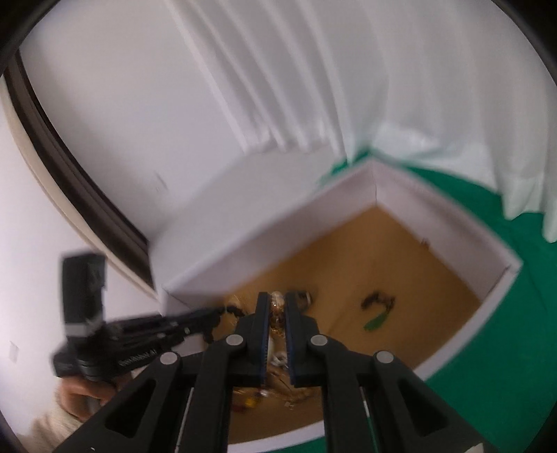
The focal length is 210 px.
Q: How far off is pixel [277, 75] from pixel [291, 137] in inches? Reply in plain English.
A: Around 10.8 in.
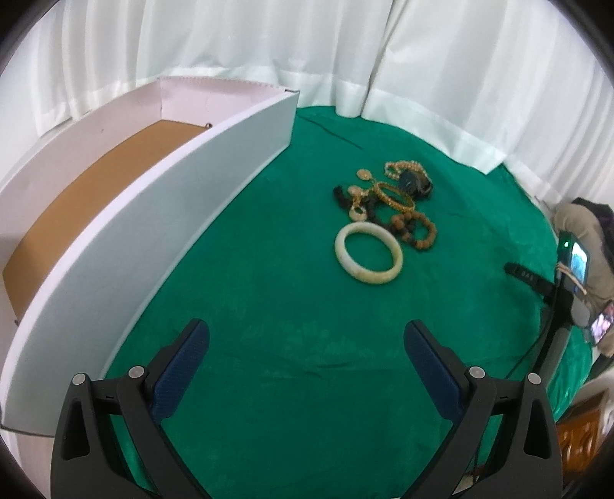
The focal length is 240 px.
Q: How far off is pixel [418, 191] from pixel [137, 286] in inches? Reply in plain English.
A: Around 14.6 in.
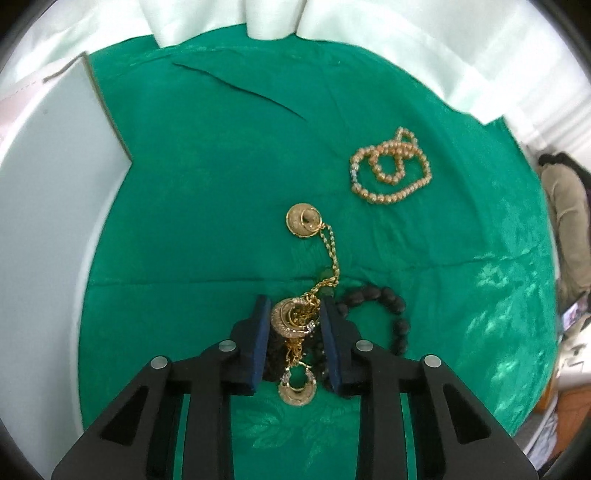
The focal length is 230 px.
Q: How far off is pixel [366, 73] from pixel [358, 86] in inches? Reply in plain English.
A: Around 1.7 in.
